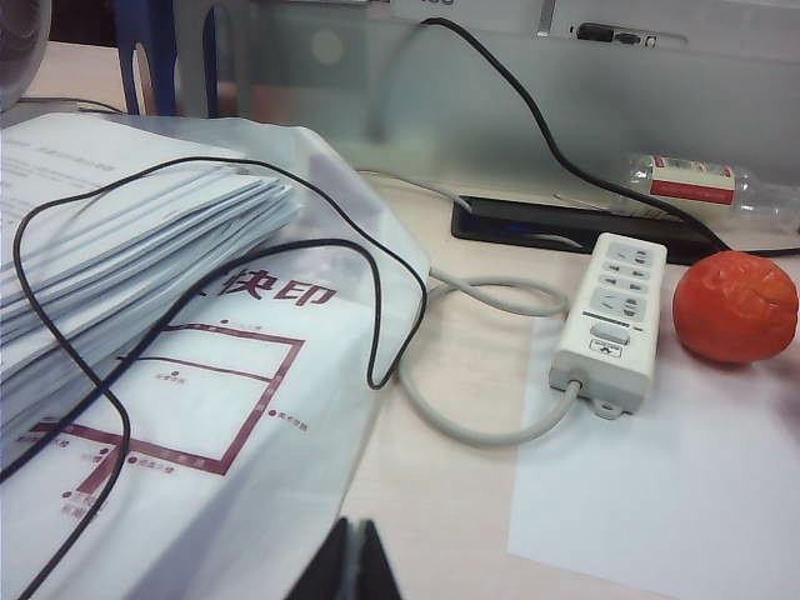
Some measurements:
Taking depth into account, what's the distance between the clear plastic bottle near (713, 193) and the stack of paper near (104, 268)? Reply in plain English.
Between the clear plastic bottle near (713, 193) and the stack of paper near (104, 268), the distance is 54.1 centimeters.
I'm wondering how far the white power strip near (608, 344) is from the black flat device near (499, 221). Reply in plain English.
The actual distance between the black flat device near (499, 221) and the white power strip near (608, 344) is close to 23.5 centimeters.
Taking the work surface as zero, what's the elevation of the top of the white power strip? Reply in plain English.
Measured up from the work surface, the highest point of the white power strip is at 3.6 centimeters.
